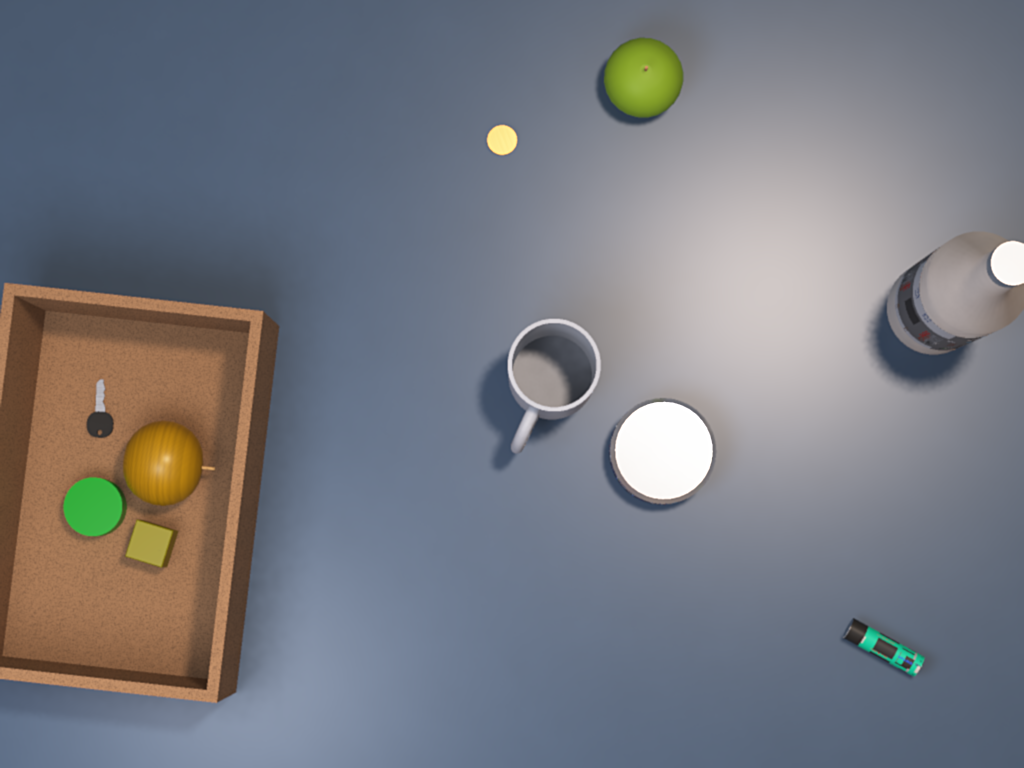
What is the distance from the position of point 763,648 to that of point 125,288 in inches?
23.55

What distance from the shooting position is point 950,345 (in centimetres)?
177.9

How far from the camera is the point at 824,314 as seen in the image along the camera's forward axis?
73.47 inches

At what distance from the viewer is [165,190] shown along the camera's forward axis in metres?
1.874

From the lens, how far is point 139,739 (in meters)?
1.843

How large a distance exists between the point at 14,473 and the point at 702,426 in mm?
551

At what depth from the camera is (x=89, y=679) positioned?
1.727 metres

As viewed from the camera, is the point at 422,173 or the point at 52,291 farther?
the point at 422,173

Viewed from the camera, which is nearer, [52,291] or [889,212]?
[52,291]

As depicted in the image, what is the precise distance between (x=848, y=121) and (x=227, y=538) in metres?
0.613

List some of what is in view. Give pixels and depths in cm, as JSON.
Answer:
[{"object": "coin", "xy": [502, 140], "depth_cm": 187.5}, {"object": "battery", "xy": [883, 647], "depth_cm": 182.9}]

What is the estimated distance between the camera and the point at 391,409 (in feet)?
6.107

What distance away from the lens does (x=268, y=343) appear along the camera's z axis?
180.3 centimetres

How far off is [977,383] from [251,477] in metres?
0.594

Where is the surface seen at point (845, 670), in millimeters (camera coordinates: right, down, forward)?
(270, 232, 1846)

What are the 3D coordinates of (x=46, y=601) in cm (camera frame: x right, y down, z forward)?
(-37.8, 17.6, 184.8)

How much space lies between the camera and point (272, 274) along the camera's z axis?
1869 millimetres
